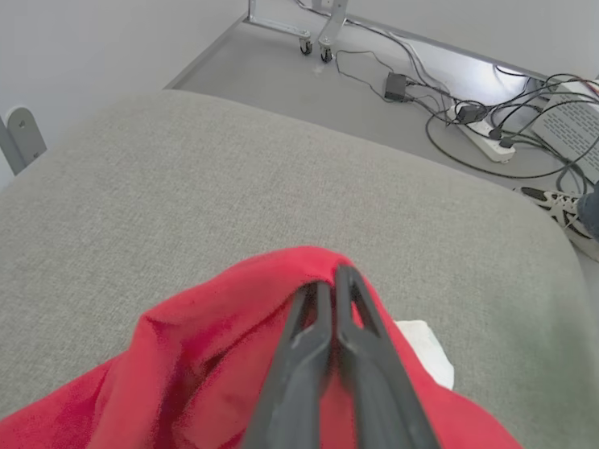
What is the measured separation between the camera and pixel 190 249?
29.7cm

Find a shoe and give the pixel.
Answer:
[575,220]

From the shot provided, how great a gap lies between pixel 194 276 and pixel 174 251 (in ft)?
0.090

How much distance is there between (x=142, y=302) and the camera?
26.5cm

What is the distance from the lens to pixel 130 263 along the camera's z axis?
28.5 centimetres

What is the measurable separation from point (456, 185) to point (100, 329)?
0.332 m

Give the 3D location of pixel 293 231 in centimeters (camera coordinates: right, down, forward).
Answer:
(-0.4, 0.6, 31.9)

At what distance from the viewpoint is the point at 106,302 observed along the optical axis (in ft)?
0.866

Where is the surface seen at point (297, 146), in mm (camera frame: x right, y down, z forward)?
(-2, -78, 401)

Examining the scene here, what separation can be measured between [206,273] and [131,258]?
0.177 feet

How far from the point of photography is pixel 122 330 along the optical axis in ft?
0.826

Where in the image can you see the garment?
(183, 398)

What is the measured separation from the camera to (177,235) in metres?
0.306

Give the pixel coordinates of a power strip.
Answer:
(486,143)

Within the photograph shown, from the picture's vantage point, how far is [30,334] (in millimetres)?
248

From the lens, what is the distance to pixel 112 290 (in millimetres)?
271
